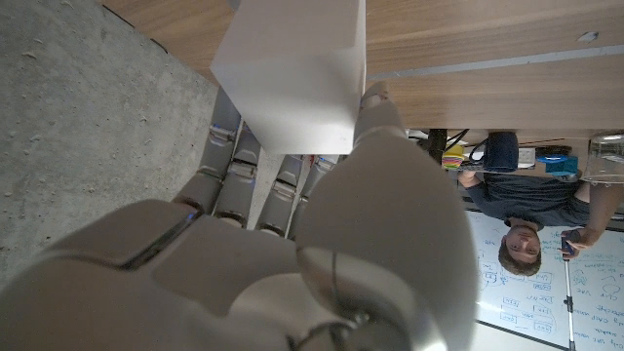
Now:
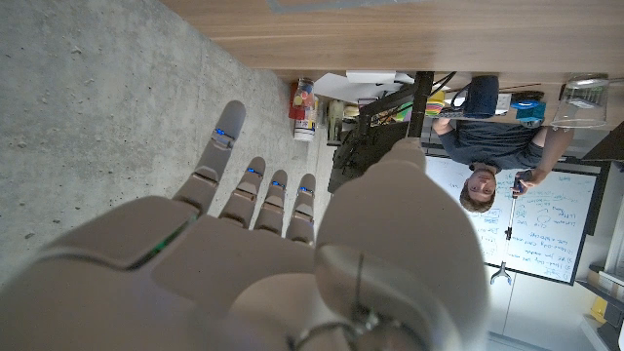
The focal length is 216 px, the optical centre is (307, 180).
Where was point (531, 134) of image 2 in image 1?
[572, 188]
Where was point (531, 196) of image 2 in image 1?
[589, 260]
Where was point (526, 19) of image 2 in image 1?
[525, 85]
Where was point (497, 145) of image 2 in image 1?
[534, 200]
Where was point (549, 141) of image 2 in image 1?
[594, 197]
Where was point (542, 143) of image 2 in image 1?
[587, 199]
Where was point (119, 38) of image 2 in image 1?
[175, 109]
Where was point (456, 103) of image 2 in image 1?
[475, 157]
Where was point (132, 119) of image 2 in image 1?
[175, 170]
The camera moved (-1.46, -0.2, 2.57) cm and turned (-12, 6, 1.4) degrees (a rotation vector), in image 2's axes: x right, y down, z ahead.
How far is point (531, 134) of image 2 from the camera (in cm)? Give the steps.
Match in image 1: (572, 188)
Lens distortion: small
Without the rotation = (572, 188) rotated by (12, -6, -1.4) degrees = (525, 138)
Parallax in x = 525 - 531 = -6 px, too small to triangulate
Depth by eye ≈ 128.3 cm
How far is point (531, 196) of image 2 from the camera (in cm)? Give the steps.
Match in image 1: (589, 260)
Lens distortion: small, but non-square pixels can throw off triangulation
Depth by eye ≈ 170.2 cm
